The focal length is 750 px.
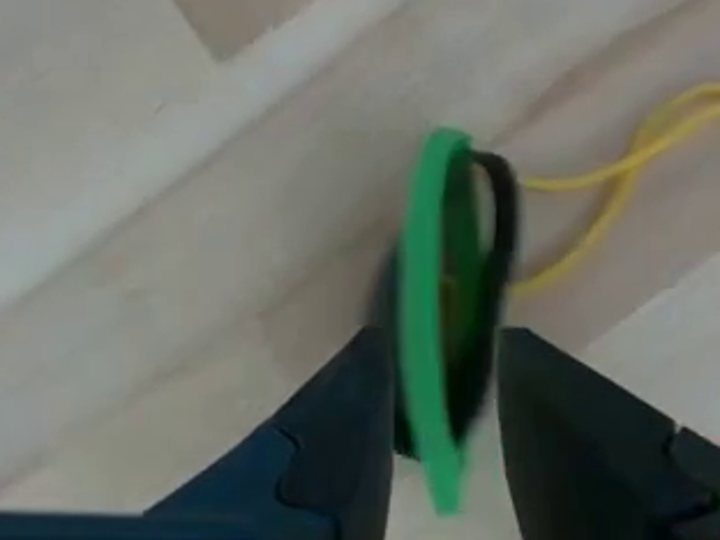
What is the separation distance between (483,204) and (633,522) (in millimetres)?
101

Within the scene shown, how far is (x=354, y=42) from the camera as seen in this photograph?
0.154 metres

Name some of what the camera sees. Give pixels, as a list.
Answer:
- green rubber band (435, 305)

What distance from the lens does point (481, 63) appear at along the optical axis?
0.514 feet

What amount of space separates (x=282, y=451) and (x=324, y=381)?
0.018 metres

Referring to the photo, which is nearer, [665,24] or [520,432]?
[520,432]

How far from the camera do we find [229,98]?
15.4 centimetres

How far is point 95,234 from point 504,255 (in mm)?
85

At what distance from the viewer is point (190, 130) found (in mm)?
154

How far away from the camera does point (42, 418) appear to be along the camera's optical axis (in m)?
0.157

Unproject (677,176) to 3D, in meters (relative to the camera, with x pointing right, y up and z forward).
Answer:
(0.069, 0.020, 0.162)

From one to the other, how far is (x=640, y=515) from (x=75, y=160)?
13.0 centimetres

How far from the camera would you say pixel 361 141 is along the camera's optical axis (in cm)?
15.7

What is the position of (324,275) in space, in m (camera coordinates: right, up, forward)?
(-0.008, -0.001, 0.159)

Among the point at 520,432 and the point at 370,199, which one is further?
the point at 370,199

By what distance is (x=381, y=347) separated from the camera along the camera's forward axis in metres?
0.099

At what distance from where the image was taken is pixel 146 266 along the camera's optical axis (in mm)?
156
